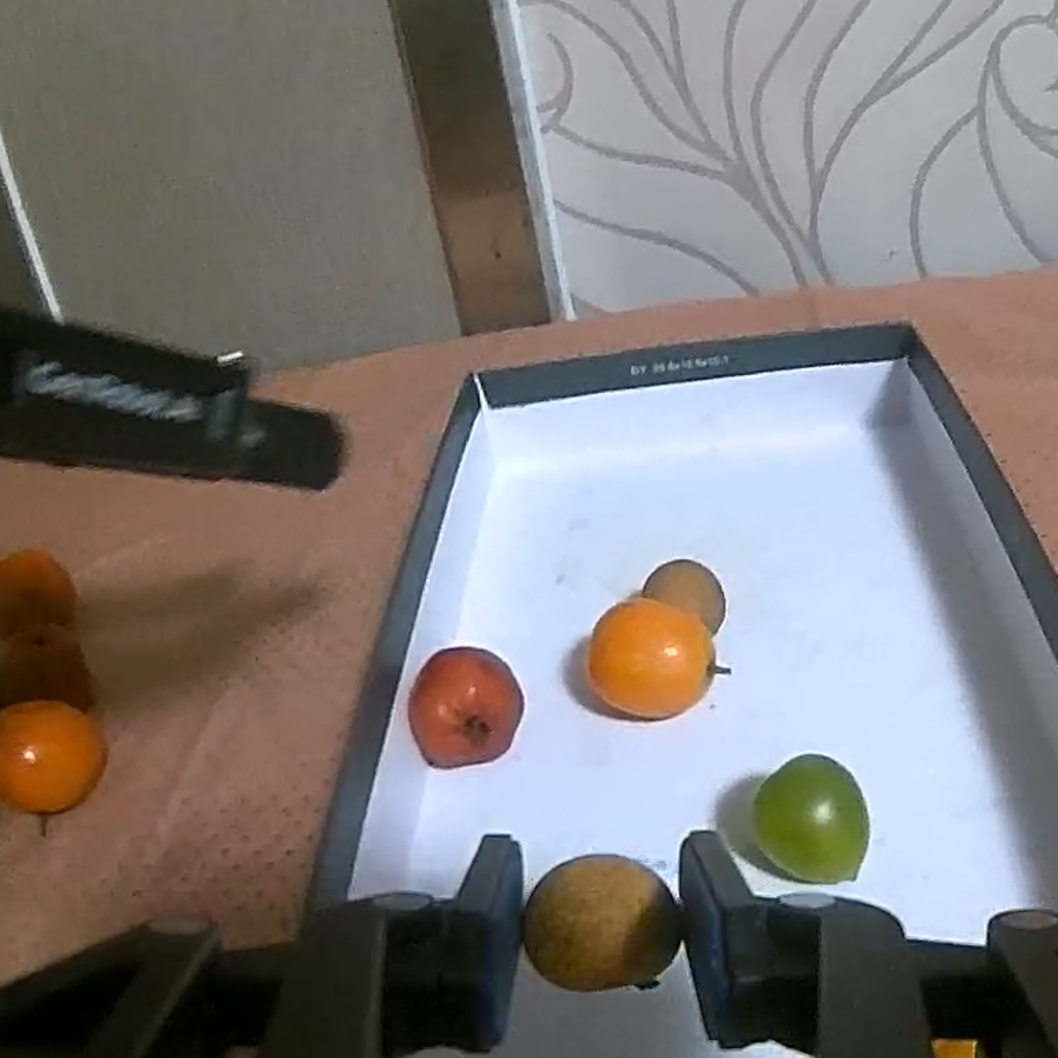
Reading the image from right to left, which do you come to first, the green fruit at x=809, y=815 or the red fruit at x=466, y=702?
The green fruit
If a robot used the green fruit at x=809, y=815's position as its estimate of where the red fruit at x=466, y=702 is, which way would that estimate be off in the image, left or right?
Right
If the camera fired its flash, would the brown fruit at x=603, y=926 catch less of that light than the red fruit at x=466, y=702?
No
